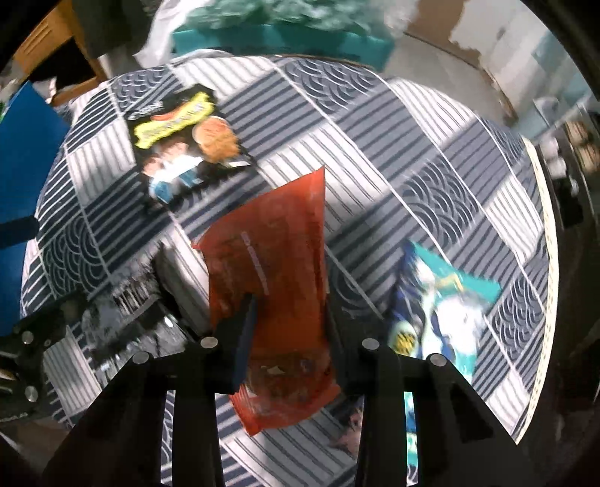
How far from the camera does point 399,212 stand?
160 mm

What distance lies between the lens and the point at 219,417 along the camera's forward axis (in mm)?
117

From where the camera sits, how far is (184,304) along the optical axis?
0.459 feet

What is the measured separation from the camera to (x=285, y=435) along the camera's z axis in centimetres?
11.5

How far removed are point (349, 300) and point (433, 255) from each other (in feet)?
0.246

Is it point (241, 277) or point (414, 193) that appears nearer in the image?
point (241, 277)

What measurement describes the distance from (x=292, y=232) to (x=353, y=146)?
10.3cm

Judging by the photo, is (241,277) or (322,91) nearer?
(241,277)

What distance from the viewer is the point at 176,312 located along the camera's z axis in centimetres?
13.6

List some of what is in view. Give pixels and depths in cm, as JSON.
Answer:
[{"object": "orange snack packet", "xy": [278, 277], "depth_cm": 11.1}, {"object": "teal-and-blue packet", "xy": [439, 311], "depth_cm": 12.8}]

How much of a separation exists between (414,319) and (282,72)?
222 mm

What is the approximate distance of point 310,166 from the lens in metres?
0.164

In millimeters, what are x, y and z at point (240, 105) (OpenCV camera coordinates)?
(-42, -115, 168)

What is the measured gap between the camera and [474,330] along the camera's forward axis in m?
0.116

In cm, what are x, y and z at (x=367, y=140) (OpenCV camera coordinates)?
(6.2, -8.2, 16.7)

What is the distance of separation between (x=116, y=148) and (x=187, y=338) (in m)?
0.178

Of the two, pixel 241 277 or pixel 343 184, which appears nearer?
pixel 241 277

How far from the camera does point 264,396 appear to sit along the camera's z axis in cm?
11.0
